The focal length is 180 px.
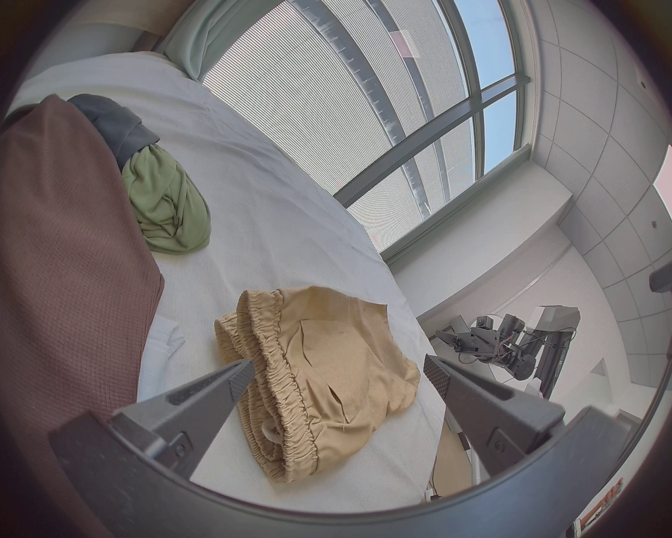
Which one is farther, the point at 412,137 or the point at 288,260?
the point at 412,137

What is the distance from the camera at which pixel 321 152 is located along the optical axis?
1129mm

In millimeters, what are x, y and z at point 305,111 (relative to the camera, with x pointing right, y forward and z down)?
(-181, 856, -938)

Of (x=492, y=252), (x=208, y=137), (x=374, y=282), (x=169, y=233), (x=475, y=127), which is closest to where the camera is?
(x=169, y=233)

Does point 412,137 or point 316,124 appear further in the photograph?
point 412,137

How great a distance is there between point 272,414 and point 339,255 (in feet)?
1.595

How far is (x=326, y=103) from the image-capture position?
853 millimetres

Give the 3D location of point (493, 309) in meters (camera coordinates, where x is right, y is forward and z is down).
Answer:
(2.105, 1.899, 0.536)

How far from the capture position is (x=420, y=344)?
2.518 ft

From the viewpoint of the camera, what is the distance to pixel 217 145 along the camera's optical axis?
1.026 ft

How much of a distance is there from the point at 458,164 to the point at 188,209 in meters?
2.204

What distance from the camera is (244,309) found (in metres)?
0.125

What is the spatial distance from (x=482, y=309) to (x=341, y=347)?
103.90 inches

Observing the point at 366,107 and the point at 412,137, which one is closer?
the point at 366,107

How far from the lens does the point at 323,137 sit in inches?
41.15

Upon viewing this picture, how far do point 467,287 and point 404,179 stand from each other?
136.0 cm

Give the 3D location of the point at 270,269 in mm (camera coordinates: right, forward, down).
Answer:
(-97, 262, 0)

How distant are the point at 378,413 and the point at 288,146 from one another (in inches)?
52.11

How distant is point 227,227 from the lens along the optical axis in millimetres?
234

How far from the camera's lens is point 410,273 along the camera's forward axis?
80.02 inches

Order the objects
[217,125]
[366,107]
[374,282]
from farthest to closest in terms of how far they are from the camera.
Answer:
1. [366,107]
2. [374,282]
3. [217,125]

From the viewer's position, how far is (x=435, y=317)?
7.396 ft

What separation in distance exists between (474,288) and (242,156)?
2534mm
